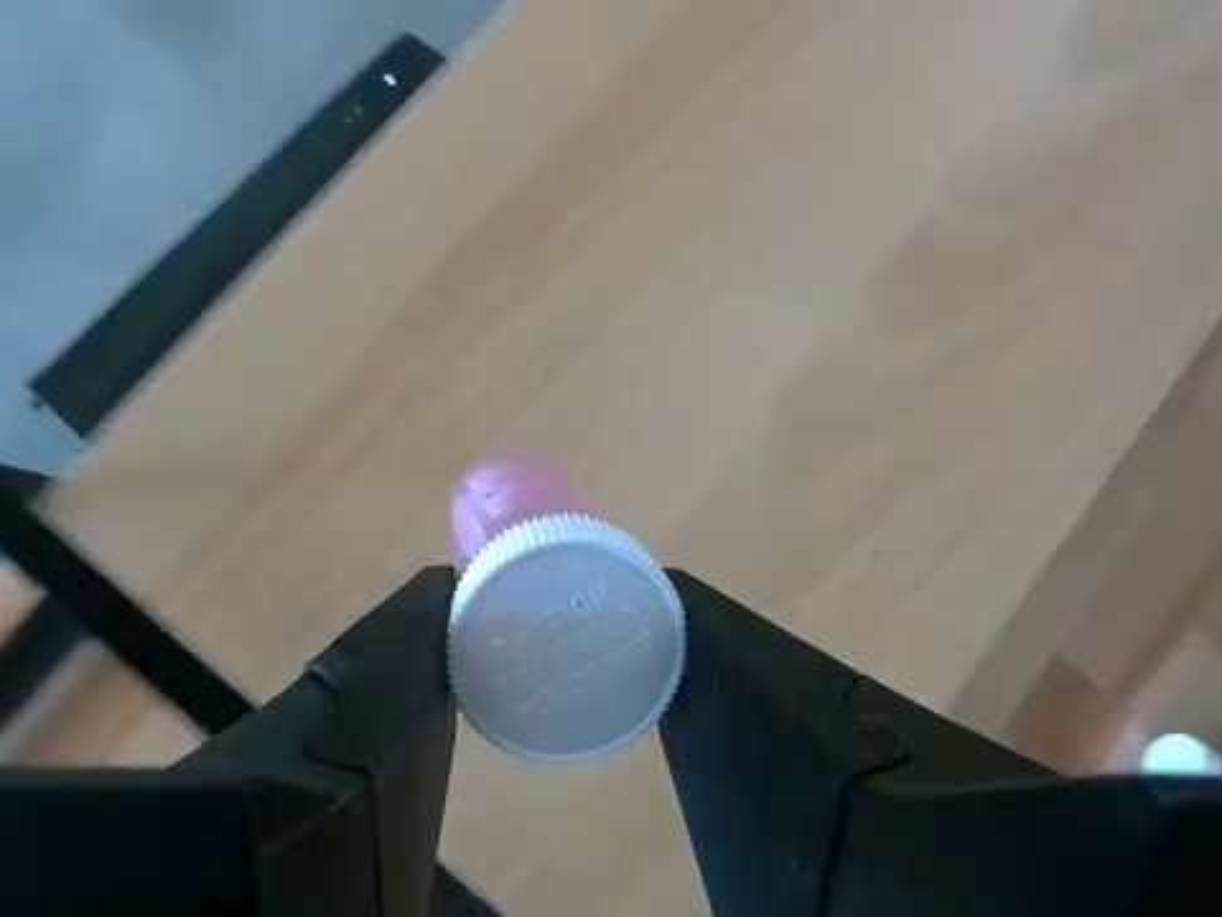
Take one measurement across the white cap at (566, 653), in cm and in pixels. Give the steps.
Real size ≈ 2.7 cm
Edges: (566, 515), (566, 760)
Apparent size = 760 - 515 = 245 px
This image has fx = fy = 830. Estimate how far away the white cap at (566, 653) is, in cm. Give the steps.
Depth = focal length * real size / apparent size = 830 * 2.7 / 245 = 9.1 cm
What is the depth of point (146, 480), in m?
0.186
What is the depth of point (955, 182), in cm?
21.0
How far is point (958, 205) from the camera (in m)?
0.209
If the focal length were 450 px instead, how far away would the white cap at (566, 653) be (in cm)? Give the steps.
Depth = focal length * real size / apparent size = 450 * 2.7 / 245 = 5.0 cm
